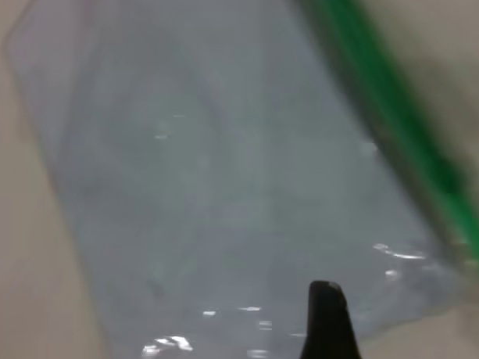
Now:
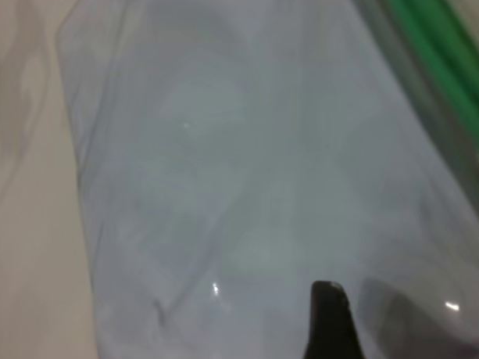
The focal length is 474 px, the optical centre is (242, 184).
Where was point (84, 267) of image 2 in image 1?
[80, 261]
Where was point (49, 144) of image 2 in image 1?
[18, 157]
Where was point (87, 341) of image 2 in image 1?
[94, 321]
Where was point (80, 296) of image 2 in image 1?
[81, 286]
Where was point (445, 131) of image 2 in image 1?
[366, 135]
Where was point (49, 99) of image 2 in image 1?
[10, 116]
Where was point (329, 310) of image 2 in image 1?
on the gripper
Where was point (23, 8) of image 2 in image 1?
out of view
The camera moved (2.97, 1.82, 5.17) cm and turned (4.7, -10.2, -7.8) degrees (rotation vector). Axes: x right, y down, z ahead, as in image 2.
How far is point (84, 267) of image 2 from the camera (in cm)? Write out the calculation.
Same point in image 1: (80, 261)
Lens distortion: small
With the camera's turn undone = (80, 261) rotated by (-4.7, 10.2, 7.8) degrees = (157, 281)
Disparity in x = 157 - 84 = 73 px
Pixels from centre = 157 - 242 = -85 px
Depth = (focal length * move right - pixels from centre * move ahead) / disparity = (474 * 2.97 - (-85) * 5.17) / 73 = (1407.78 - (-439.45)) / 73 = 1847.23 / 73 = 25.3 cm
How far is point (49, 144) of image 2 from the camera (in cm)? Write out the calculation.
Same point in image 1: (18, 157)
Lens distortion: small
With the camera's turn undone = (18, 157) rotated by (-4.7, 10.2, 7.8) degrees = (117, 174)
Disparity in x = 117 - 49 = 68 px
Pixels from centre = 117 - 242 = -125 px
Depth = (focal length * move right - pixels from centre * move ahead) / disparity = (474 * 2.97 - (-125) * 5.17) / 68 = (1407.78 - (-646.25)) / 68 = 2054.03 / 68 = 30.2 cm
